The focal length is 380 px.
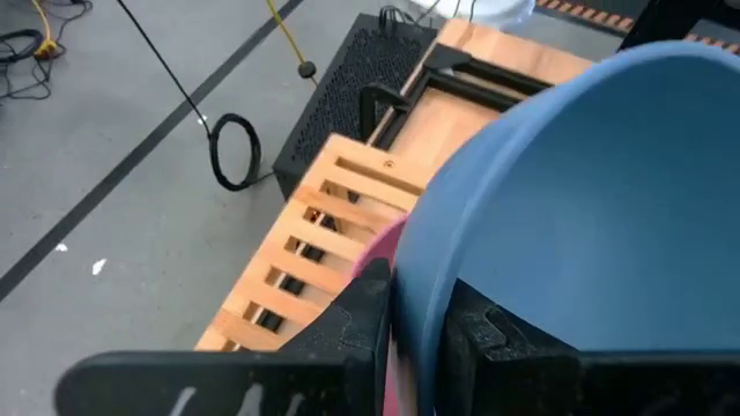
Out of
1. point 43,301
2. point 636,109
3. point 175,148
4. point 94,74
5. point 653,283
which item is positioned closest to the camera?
point 636,109

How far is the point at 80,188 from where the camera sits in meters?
1.45

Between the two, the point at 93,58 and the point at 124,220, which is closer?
the point at 124,220

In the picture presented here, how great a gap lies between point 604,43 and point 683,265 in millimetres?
2047

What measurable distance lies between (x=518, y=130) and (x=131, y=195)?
1.66 meters

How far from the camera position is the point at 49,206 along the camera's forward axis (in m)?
1.41

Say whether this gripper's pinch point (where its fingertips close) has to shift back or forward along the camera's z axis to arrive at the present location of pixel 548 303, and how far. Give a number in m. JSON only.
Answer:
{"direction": "forward", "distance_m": 0.042}

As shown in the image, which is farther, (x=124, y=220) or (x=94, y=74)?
(x=94, y=74)

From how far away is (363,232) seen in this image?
0.28 m

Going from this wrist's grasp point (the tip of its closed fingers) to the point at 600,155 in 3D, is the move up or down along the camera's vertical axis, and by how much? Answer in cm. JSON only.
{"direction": "up", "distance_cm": 3.9}

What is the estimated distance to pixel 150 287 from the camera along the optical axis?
126.5 cm

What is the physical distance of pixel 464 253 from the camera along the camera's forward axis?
7.5cm

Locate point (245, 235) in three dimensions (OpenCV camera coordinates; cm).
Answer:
(-46.1, 8.5, 135.5)

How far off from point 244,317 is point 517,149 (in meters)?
0.22

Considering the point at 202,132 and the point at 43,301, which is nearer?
the point at 43,301

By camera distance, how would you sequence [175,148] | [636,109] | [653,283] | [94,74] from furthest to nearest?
[94,74], [175,148], [653,283], [636,109]

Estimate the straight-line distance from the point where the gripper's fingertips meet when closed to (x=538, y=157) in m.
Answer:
0.06

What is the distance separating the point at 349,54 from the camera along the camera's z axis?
39.02 inches

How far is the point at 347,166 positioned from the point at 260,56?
1.73 meters

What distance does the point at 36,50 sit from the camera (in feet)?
5.87

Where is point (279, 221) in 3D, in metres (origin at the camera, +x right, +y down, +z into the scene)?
(-0.069, 0.007, 0.274)

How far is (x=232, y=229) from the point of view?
1.37 meters

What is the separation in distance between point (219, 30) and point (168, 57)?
0.28 meters

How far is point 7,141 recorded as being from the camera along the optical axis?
5.091ft

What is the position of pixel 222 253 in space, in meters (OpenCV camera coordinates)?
(-0.533, 0.149, 1.322)

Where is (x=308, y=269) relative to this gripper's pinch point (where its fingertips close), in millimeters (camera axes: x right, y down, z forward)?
(-55, 21, 148)

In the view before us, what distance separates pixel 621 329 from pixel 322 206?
19.9cm
